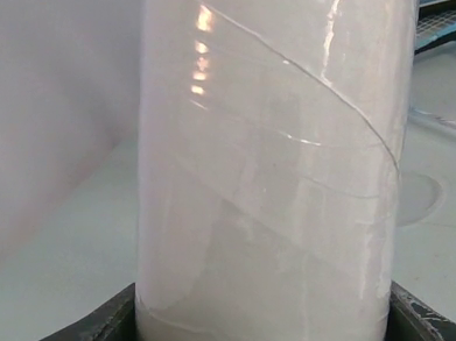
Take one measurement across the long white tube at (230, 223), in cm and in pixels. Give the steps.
Actual span ≈ 5.3 cm
Edges: (140, 221), (393, 229)
Span in the image = √((393 − 140)² + (229 − 221)²) = 253 px
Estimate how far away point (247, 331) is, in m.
0.10
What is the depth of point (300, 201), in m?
0.09
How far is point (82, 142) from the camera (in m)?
0.72
